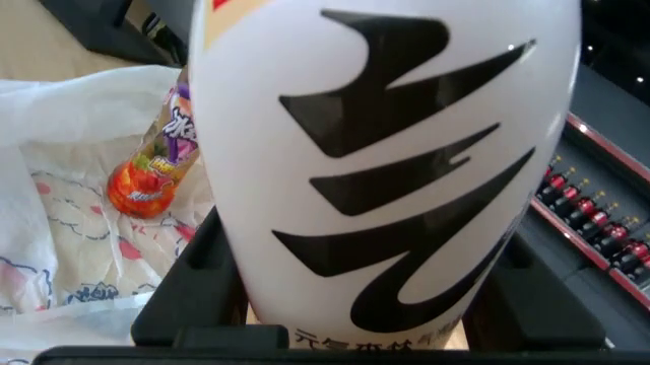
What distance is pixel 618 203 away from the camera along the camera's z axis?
172.2 centimetres

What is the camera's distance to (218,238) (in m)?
0.091

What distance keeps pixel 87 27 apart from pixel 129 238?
1.539 feet

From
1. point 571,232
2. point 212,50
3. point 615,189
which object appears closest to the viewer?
point 212,50

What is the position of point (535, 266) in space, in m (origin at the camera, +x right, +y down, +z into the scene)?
(0.051, 0.021, 0.081)

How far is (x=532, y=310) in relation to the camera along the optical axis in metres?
0.069

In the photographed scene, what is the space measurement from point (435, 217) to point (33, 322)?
0.269 meters

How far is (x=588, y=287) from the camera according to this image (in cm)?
144.1

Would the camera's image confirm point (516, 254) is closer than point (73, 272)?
Yes

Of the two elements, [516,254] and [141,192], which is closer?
[516,254]

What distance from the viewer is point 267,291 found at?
73 millimetres

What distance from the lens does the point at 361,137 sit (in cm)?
5.0

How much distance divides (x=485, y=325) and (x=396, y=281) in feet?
0.104

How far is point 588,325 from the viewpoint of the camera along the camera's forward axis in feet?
0.218

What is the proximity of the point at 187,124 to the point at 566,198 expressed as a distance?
6.233 feet

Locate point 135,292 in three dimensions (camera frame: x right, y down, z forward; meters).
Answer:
(-0.162, 0.095, 0.284)

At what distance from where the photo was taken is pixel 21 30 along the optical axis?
1.533 feet

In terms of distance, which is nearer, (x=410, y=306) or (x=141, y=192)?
(x=410, y=306)

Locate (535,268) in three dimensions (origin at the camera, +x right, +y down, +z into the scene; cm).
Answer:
(5.1, 2.1, 8.0)

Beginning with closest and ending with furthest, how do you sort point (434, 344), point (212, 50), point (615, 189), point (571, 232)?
point (212, 50) → point (434, 344) → point (571, 232) → point (615, 189)

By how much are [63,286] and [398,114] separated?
302mm

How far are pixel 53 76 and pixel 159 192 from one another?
25.8 cm

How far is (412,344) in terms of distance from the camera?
0.260 ft
